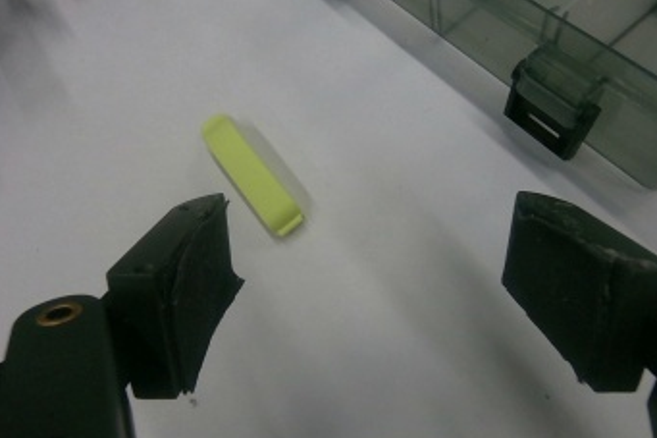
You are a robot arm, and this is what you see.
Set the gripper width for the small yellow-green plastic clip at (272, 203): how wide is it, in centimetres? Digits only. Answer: 1.3
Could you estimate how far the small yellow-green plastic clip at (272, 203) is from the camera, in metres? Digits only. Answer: 0.151
